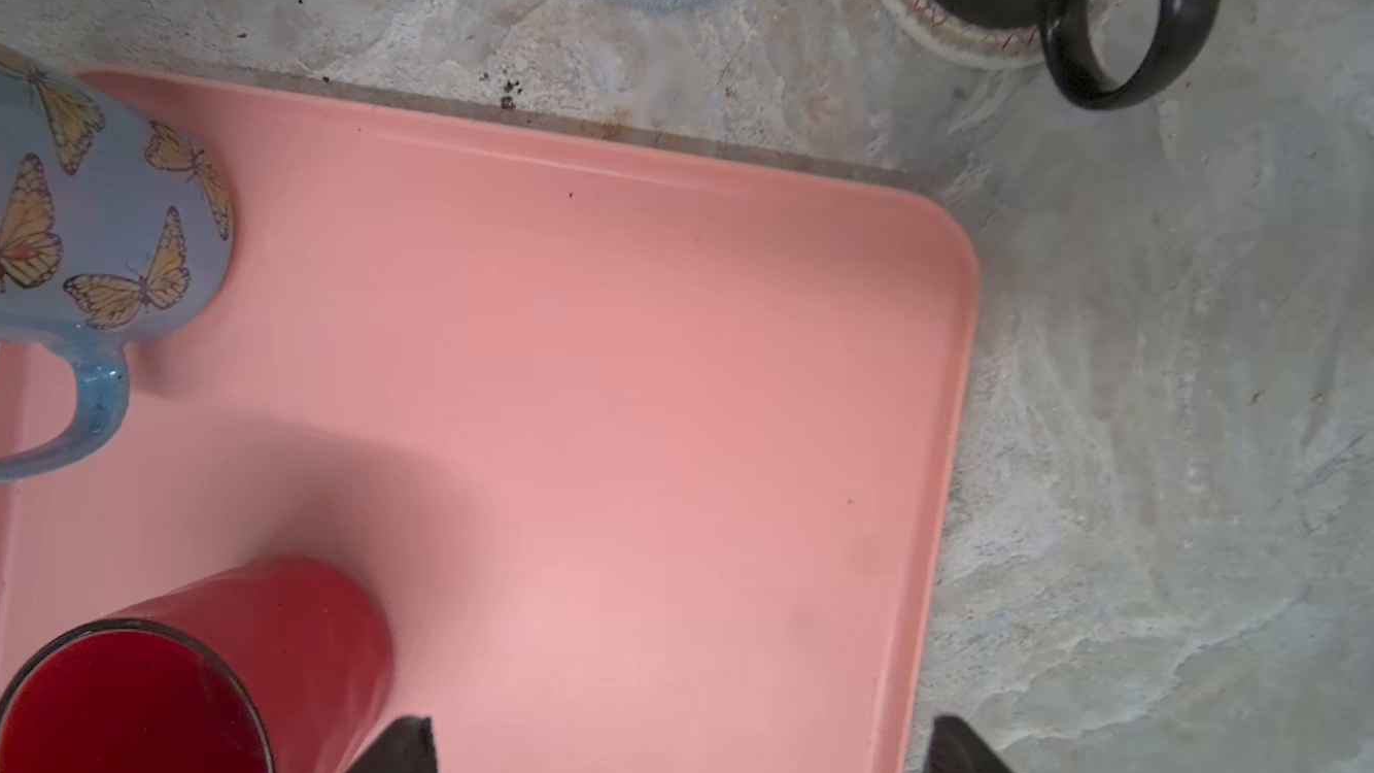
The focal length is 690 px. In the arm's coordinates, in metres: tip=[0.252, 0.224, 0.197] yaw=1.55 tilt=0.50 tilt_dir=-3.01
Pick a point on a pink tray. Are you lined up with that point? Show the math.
Pink tray: pixel (578, 381)
Going straight down, the gripper lands at: (695, 510)
Error right in the image ≈ -0.047 m
Error up in the image ≈ 0.048 m
Image right, in the arm's axes = (cos(yaw), sin(yaw)) = (cos(1.55), sin(1.55)) = (0.021, 1.000)
Image up, in the arm's axes = (-sin(yaw), cos(yaw)) = (-1.000, 0.021)
Move = error right × image right + error up × image up = -0.047 × (0.021, 1.000) + 0.048 × (-1.000, 0.021) = (-0.049, -0.046) m
New position = tip + move = (0.252, 0.224) + (-0.049, -0.046) = (0.203, 0.178) m
Length of the move = √((-0.049)² + (-0.046)²) = 0.067 m
Lined up (within 0.02 m)? 0.067 ≥ 0.02, so no
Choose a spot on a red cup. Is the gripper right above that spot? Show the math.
Red cup: pixel (179, 725)
Going straight down, the gripper lands at: (695, 510)
Error right in the image ≈ -0.198 m
Error up in the image ≈ -0.074 m
Image right, in the arm's axes = (cos(yaw), sin(yaw)) = (cos(1.55), sin(1.55)) = (0.021, 1.000)
Image up, in the arm's axes = (-sin(yaw), cos(yaw)) = (-1.000, 0.021)
Move = error right × image right + error up × image up = -0.198 × (0.021, 1.000) + (-0.074) × (-1.000, 0.021) = (0.070, -0.200) m
New position = tip + move = (0.252, 0.224) + (0.070, -0.200) = (0.322, 0.024) m
Length of the move = √(0.070² + (-0.200)²) = 0.212 m
Lined up (within 0.02 m)? 0.212 ≥ 0.02, so no
